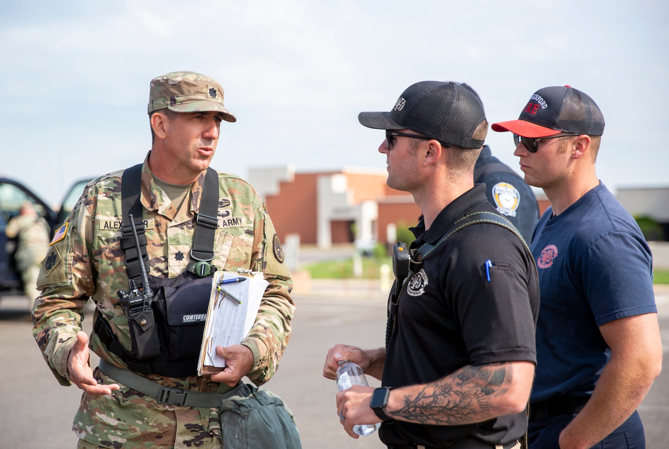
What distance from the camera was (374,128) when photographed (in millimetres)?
2014

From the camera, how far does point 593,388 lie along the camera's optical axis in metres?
2.22

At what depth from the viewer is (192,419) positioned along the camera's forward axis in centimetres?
244

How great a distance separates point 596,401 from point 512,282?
82 cm

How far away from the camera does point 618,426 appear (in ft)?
6.99

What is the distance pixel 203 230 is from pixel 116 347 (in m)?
0.62

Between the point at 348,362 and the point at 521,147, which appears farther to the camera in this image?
the point at 521,147

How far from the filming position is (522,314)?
1591 millimetres

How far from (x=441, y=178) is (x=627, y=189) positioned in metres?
33.9

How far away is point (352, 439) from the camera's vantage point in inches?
193

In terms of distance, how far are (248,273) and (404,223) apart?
121 feet

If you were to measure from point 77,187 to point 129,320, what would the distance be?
8.18 metres

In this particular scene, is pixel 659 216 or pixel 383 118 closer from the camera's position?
pixel 383 118

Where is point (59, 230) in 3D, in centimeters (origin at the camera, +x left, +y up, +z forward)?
(128, -3, 263)

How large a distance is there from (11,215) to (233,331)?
31.2 feet

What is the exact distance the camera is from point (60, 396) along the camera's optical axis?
19.6 feet

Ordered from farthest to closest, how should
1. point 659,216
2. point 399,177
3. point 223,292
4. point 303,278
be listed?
1. point 659,216
2. point 303,278
3. point 223,292
4. point 399,177

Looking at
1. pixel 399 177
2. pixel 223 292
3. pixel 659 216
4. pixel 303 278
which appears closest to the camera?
pixel 399 177

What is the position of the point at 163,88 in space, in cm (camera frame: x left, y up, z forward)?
(78, 62, 259)

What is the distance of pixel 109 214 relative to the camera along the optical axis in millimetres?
2529

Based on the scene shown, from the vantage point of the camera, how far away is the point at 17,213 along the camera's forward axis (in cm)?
1055

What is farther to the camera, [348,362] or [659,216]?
[659,216]

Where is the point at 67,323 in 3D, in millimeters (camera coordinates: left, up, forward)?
(1142, -425, 2428)
